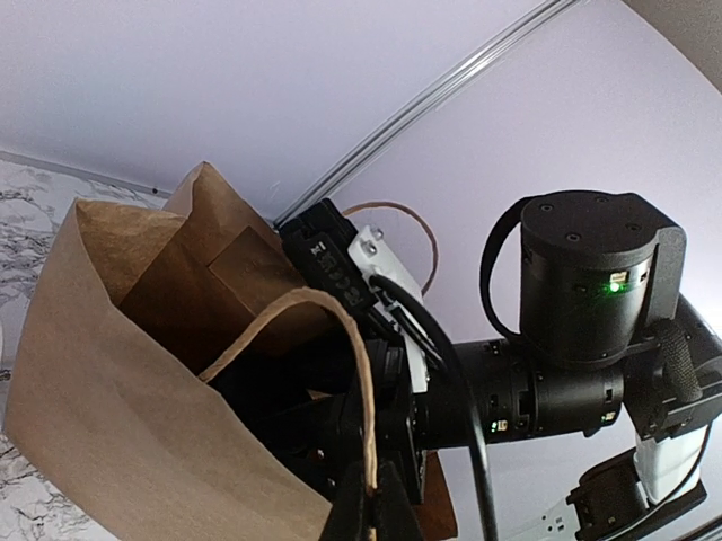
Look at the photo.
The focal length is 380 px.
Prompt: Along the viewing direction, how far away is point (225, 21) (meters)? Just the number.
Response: 0.425

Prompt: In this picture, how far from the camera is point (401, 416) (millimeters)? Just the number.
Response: 146

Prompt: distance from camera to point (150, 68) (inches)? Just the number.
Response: 16.7

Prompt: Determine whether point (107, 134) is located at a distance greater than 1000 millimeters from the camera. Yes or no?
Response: no

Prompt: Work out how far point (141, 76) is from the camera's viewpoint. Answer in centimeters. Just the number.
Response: 42.6

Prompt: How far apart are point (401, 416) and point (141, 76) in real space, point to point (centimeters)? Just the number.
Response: 55.8

